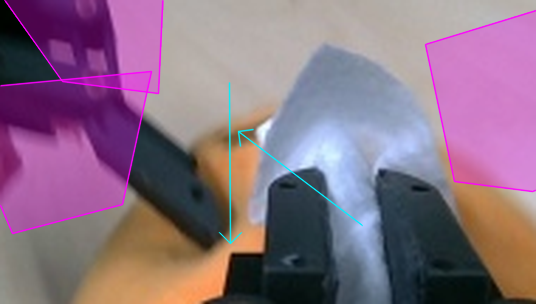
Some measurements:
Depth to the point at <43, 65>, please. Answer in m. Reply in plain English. The distance from the camera to the point at <43, 65> is 0.141 metres.
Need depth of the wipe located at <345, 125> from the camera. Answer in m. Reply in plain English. As far as I can tell, the wipe located at <345, 125> is 0.130 metres from the camera.
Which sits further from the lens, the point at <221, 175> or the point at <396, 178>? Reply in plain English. Between the point at <396, 178> and the point at <221, 175>, the more distant from the lens is the point at <221, 175>.
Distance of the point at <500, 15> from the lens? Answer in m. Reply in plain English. The range from the camera to the point at <500, 15> is 0.305 metres.
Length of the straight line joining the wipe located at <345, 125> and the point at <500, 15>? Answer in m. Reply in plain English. The distance separating the wipe located at <345, 125> and the point at <500, 15> is roughly 0.212 metres.
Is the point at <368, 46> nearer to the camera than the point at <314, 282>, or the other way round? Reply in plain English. Of the point at <314, 282> and the point at <368, 46>, the lower depth value goes to the point at <314, 282>.
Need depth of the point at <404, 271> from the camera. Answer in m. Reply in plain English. Looking through the camera, the point at <404, 271> is about 0.080 metres away.
